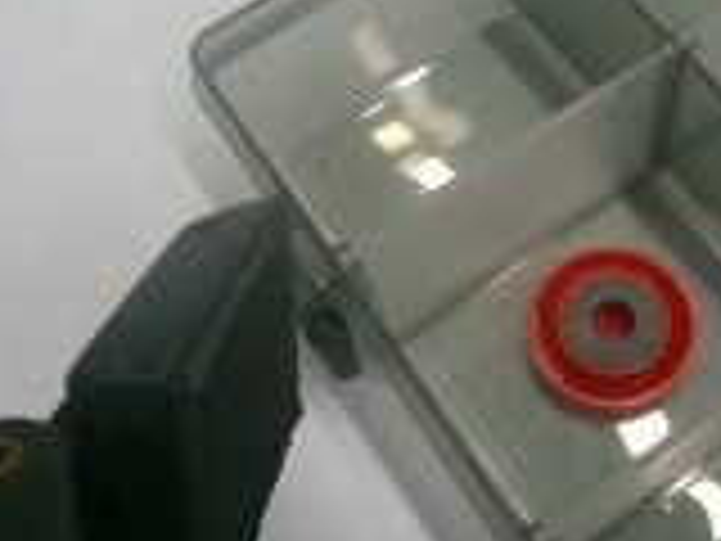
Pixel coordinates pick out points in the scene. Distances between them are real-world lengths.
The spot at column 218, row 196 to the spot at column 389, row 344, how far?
0.075 m
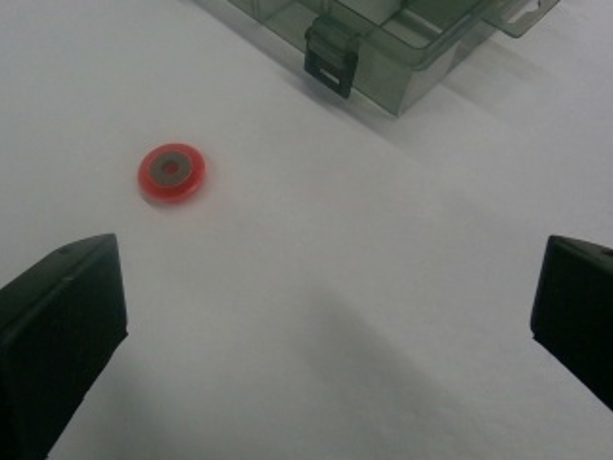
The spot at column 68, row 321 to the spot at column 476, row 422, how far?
0.133 m
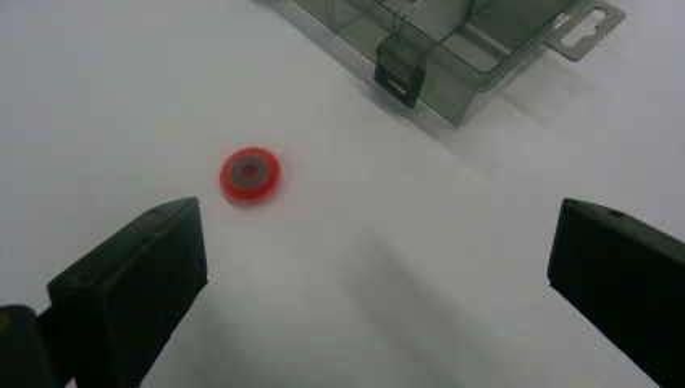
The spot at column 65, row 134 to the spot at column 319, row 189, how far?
0.141 m
